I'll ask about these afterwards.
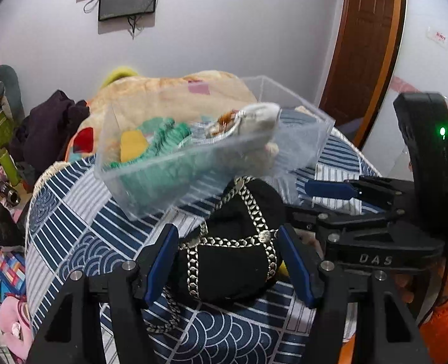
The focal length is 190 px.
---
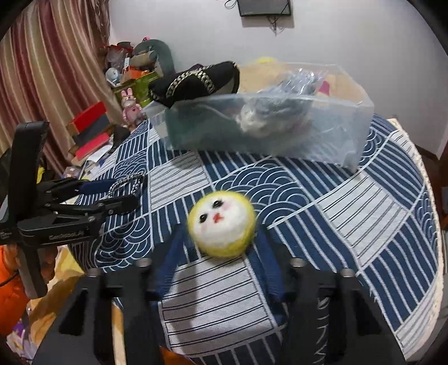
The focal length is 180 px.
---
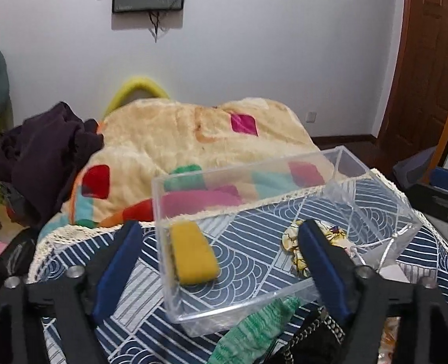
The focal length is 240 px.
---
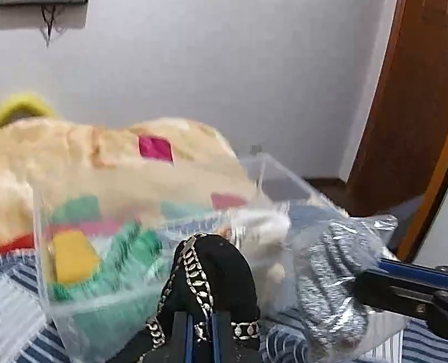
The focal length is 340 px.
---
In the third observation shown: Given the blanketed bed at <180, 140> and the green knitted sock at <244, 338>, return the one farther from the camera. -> blanketed bed
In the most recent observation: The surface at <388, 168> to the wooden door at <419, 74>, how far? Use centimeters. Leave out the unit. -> 68.7
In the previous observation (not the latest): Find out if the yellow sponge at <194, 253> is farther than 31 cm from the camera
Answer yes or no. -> No
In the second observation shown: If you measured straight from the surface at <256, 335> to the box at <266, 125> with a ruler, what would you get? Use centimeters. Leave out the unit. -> 16.8
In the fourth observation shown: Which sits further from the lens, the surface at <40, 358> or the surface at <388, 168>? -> surface at <388, 168>
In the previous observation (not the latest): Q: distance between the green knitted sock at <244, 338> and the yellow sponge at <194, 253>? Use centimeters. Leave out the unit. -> 10.3
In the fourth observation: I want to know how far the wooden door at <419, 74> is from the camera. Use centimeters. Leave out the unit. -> 185.8
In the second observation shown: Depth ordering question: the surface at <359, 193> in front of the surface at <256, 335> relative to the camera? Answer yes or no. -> No
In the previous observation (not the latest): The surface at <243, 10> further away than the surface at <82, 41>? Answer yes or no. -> Yes
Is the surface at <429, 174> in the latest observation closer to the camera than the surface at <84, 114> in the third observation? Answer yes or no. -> No
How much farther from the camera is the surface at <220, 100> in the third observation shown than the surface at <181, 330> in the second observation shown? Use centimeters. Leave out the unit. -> 142.1
